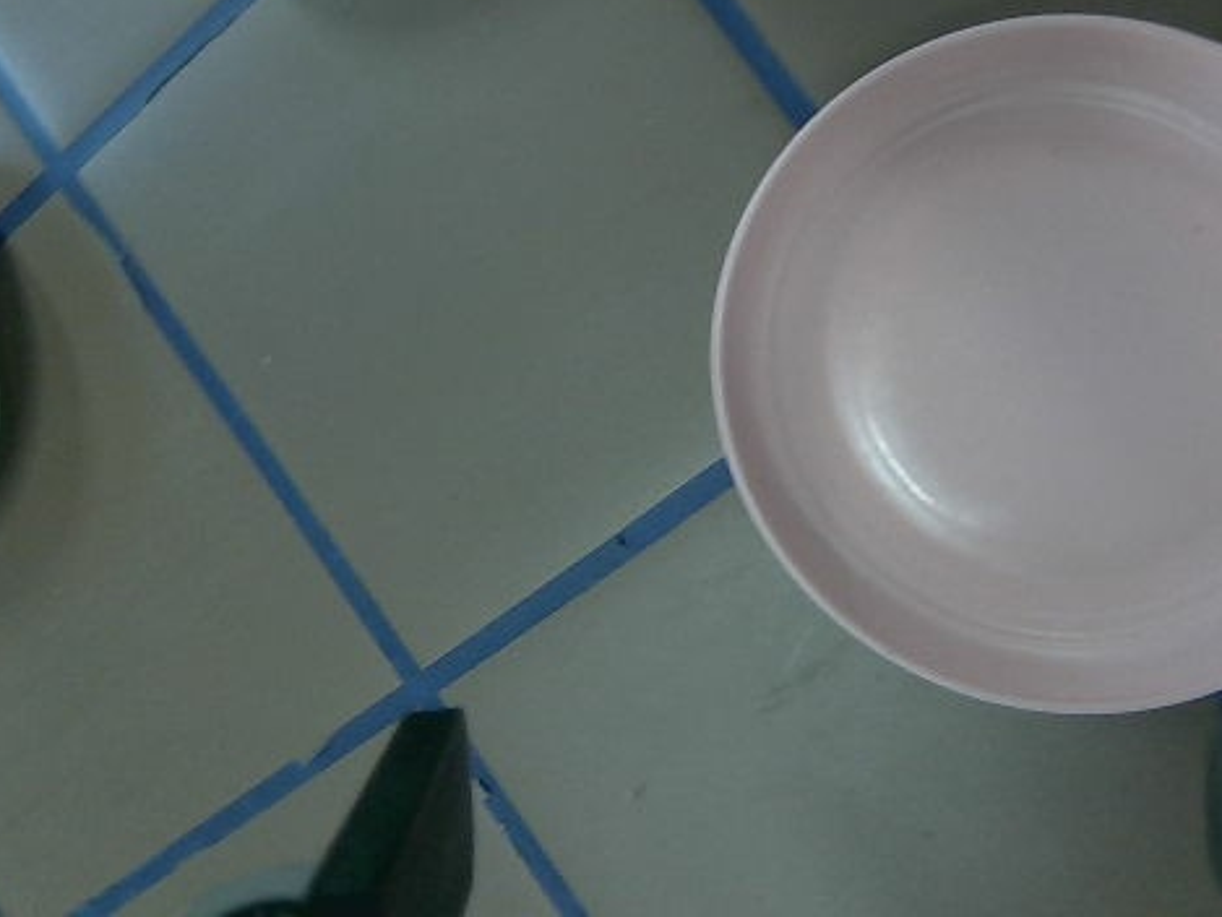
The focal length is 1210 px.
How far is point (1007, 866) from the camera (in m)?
0.389
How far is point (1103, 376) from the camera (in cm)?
35.8
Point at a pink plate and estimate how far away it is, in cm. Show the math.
Location: (1085, 350)
Edge pixels: (1083, 16), (1083, 709)
Size in the image = 709 − 16 = 693 px
Actual size ≈ 20.2 cm
Distance = focal length × actual size / size in the image = 1210 × 20.2 / 693 = 35.3 cm
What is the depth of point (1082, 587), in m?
0.365
